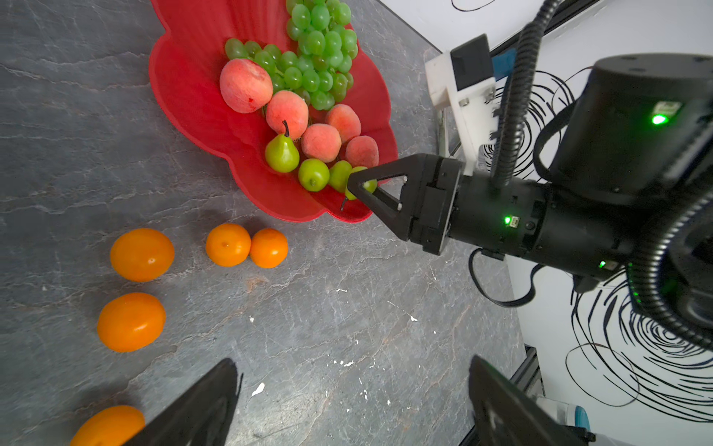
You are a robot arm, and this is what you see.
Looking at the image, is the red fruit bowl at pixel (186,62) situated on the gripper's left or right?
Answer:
left
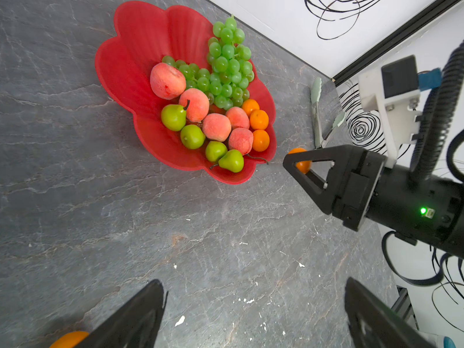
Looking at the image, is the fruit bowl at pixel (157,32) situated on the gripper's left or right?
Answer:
left
